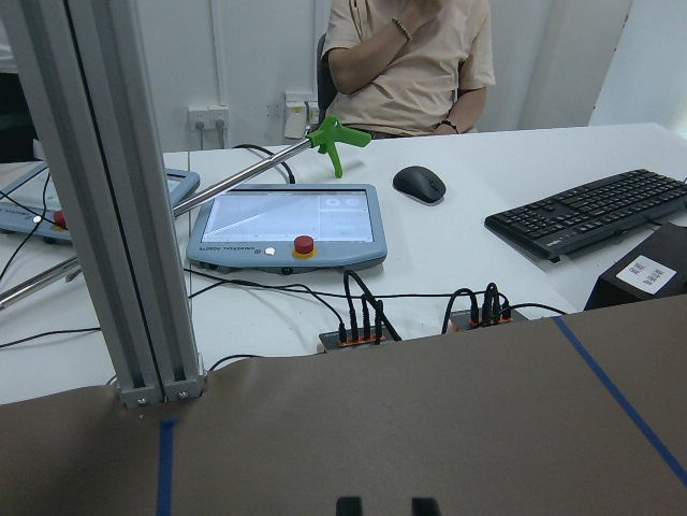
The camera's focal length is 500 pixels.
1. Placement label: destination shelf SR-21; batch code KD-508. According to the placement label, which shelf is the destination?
Shelf SR-21
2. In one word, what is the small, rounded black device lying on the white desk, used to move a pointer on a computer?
Mouse
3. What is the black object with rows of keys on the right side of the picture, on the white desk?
It is a computer keyboard.
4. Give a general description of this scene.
A white desk holds a tablet-like control panel with a red button, a computer mouse, a keyboard and several black cables. A metal post stands on a brown surface marked with blue lines in the foreground. Someone in a beige short-sleeved top sits behind the desk.
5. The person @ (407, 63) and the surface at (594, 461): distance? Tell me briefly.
About 1291 mm.
